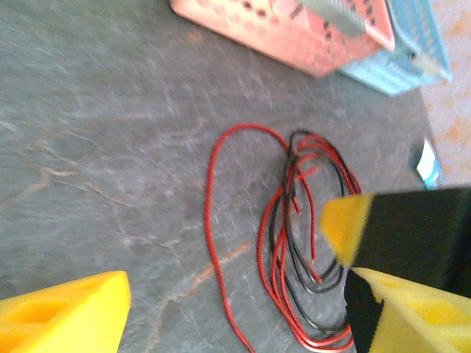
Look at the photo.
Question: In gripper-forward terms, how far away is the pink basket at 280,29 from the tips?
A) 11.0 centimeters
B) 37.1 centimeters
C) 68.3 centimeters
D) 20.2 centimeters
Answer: D

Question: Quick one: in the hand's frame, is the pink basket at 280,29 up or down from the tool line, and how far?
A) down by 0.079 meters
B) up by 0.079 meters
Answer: B

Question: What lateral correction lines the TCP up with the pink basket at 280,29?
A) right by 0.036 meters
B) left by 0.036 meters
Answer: A

